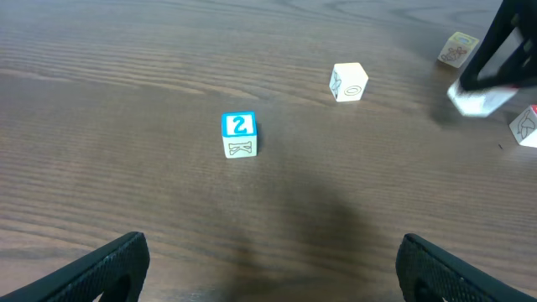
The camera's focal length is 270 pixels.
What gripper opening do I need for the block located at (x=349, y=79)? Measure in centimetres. The block located at (x=349, y=79): about 4.0 centimetres.
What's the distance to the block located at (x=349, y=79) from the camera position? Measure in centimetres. The camera is 29.0 centimetres from the block located at (x=349, y=79).
